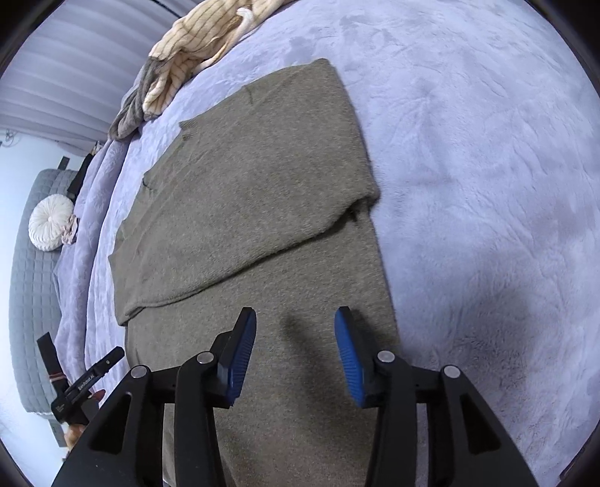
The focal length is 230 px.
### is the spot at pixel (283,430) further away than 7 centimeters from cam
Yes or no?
Yes.

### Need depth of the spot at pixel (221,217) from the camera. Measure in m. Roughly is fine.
0.20 meters.

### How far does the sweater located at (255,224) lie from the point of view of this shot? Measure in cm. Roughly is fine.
17 centimeters.

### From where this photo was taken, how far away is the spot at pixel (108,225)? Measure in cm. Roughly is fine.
43 centimeters.

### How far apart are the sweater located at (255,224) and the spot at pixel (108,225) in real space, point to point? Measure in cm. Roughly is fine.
50 centimeters.

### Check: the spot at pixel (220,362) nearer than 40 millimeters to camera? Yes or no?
No.

